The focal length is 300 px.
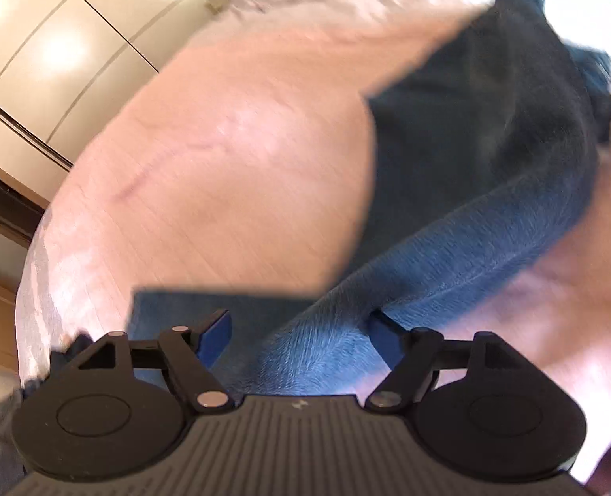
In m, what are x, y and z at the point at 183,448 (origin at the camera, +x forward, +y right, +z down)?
(0.047, -0.025, 0.041)

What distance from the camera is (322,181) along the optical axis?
13.78 inches

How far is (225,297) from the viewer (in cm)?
33.6

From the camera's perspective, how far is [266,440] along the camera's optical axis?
5.2cm

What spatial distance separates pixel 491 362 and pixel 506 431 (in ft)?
0.14

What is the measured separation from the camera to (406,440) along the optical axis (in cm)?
5.1

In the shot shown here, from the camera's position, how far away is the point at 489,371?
6.8cm

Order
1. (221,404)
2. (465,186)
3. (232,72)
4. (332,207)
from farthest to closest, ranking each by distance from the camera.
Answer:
(232,72) → (332,207) → (465,186) → (221,404)

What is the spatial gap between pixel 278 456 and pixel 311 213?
300 mm

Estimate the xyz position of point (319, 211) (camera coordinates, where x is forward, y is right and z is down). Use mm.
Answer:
(331, 16, -41)

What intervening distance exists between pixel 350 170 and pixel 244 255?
16.3cm

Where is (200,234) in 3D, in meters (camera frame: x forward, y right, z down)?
(0.416, -0.153, -0.020)

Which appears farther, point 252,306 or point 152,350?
point 252,306

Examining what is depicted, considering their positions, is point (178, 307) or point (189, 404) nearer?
point (189, 404)

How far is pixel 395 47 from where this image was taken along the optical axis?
0.41 metres

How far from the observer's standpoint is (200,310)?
1.125 feet

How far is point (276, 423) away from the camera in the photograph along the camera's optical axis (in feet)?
0.19

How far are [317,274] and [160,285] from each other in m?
0.26

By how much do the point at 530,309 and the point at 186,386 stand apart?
0.23 m

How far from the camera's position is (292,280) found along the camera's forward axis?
0.997ft

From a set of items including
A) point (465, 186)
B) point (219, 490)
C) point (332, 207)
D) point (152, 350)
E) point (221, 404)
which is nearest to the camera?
point (219, 490)

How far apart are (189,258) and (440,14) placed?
0.60 m

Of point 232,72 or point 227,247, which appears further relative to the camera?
point 232,72
